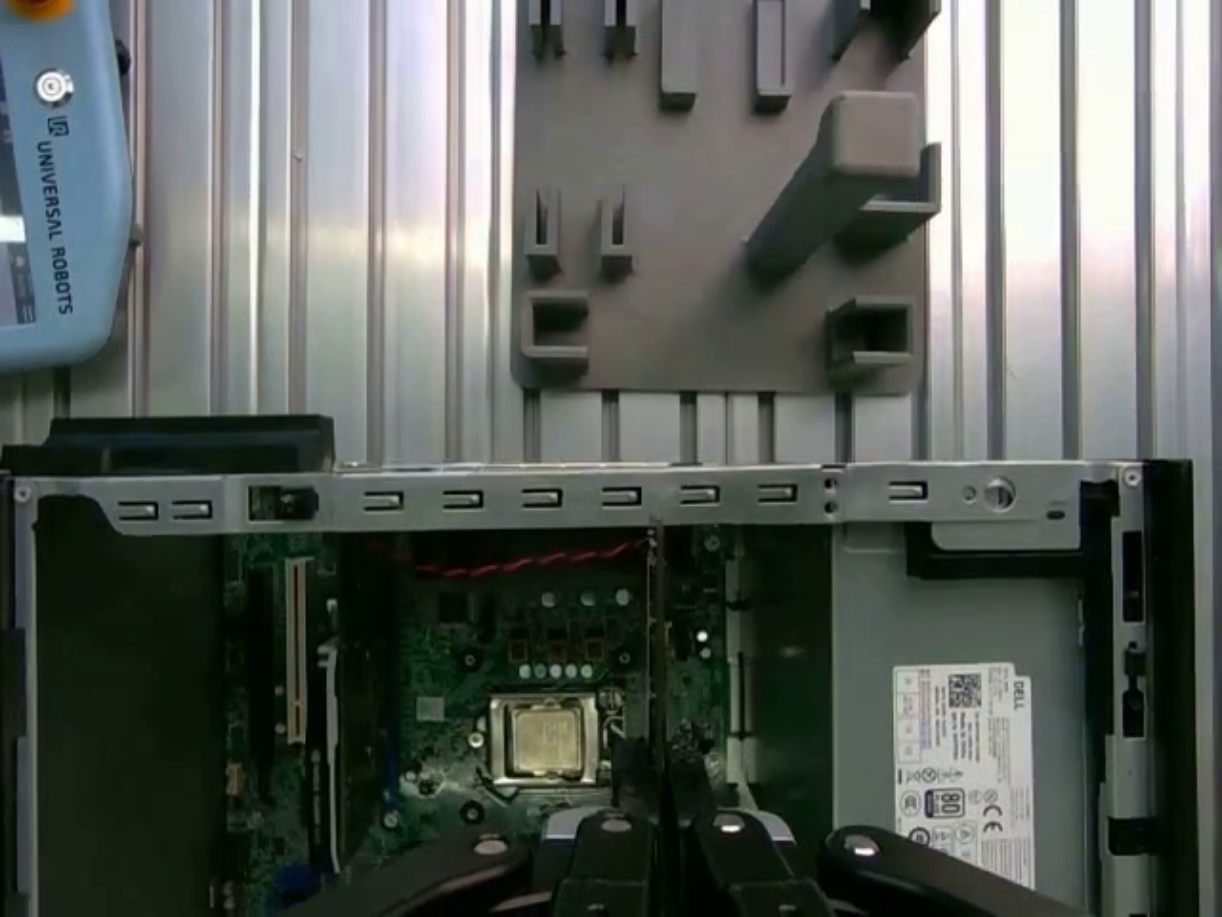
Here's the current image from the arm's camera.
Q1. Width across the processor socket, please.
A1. 2.1 in.

